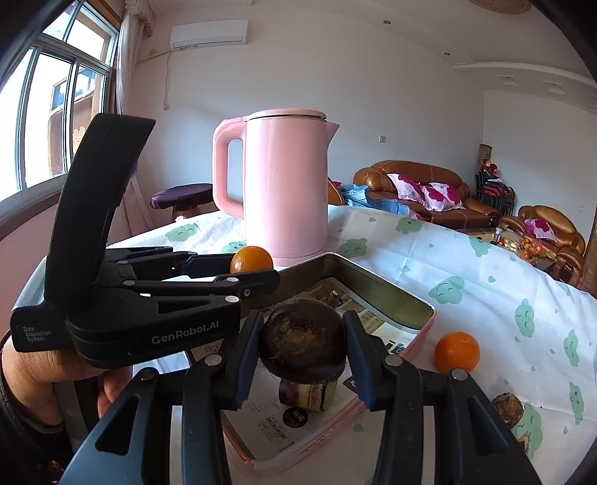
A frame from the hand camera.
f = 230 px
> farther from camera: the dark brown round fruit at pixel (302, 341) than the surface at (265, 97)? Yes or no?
No
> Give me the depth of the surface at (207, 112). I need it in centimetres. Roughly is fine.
It's about 183 centimetres away.
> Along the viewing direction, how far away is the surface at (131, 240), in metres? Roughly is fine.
Somewhere near 0.36 metres.
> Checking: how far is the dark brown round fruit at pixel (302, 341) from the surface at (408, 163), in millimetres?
About 3039 millimetres apart.
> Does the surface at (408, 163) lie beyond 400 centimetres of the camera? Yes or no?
No
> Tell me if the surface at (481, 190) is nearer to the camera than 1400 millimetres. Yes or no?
No
